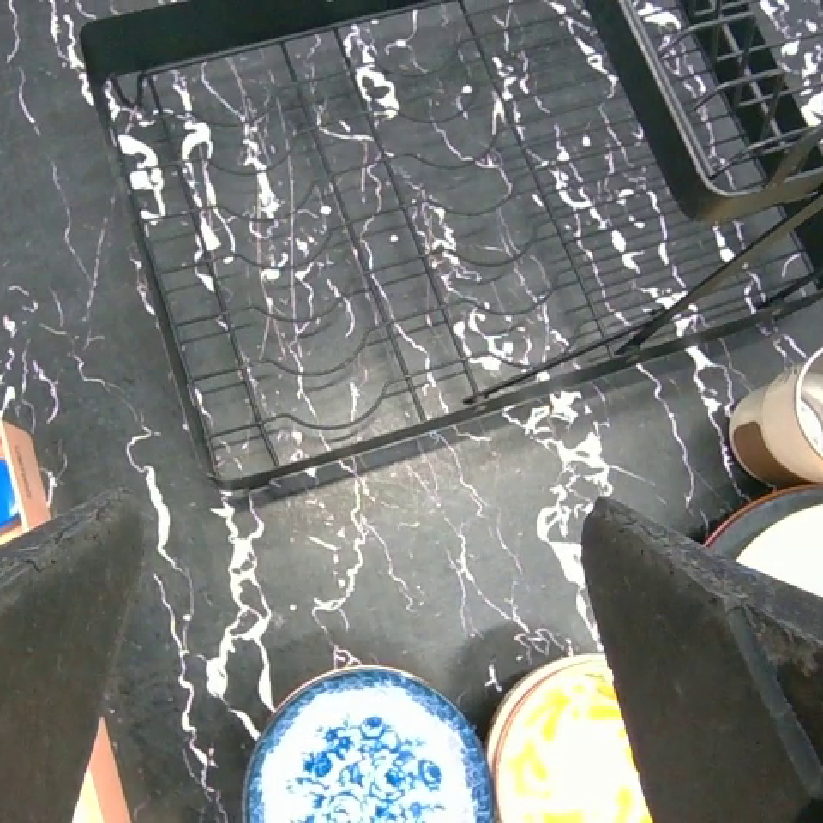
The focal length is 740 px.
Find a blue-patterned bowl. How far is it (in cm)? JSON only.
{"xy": [367, 750], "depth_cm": 39.6}
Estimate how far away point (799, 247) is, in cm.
48.5
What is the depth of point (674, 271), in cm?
49.6
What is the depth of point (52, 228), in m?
0.476
